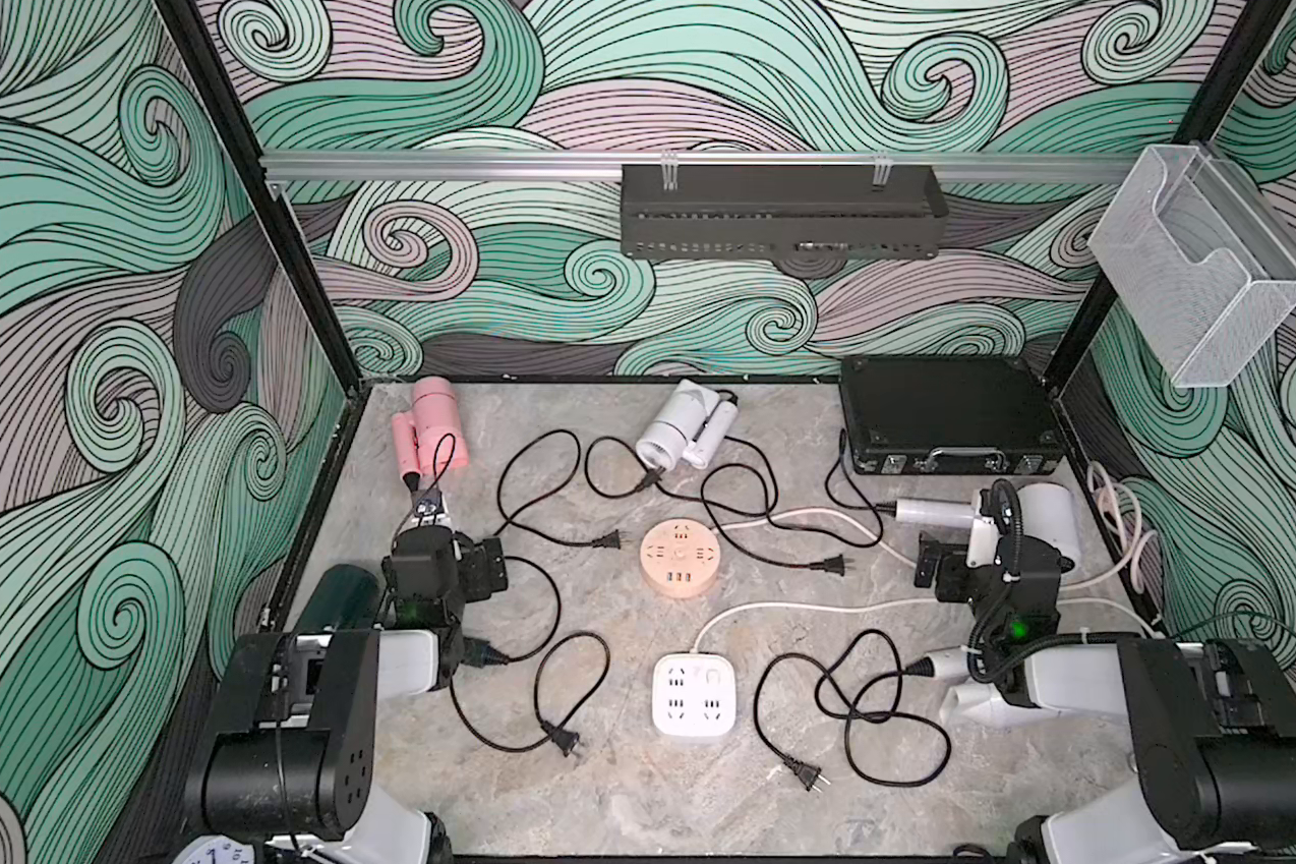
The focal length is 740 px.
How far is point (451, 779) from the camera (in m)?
0.84
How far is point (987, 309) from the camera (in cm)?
118.5
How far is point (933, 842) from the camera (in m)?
0.79
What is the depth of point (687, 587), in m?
0.97
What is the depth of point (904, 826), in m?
0.80
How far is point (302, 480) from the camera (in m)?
1.12
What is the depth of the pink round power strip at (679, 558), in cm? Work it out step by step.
Actual size ≈ 10.9 cm
Opposite edges: (651, 586), (707, 530)
Size in pixels = √((707 - 651)² + (586 - 530)²) = 79 px
Depth = focal length · actual size / size in pixels = 740 · 10.9 / 79 = 102.1 cm
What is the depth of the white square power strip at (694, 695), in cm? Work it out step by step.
Actual size ≈ 10.1 cm
Opposite edges: (651, 695), (738, 695)
Size in pixels = 738 - 651 = 87 px
Depth = focal length · actual size / size in pixels = 740 · 10.1 / 87 = 85.9 cm
